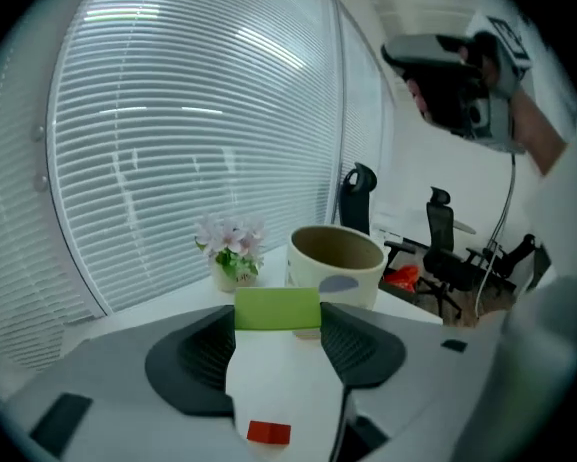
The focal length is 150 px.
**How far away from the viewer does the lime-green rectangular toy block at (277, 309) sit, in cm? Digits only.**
8.7

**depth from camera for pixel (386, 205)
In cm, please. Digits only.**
144.7

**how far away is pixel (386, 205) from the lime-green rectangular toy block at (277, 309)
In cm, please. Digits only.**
174.6

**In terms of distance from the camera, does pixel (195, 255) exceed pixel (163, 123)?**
Yep

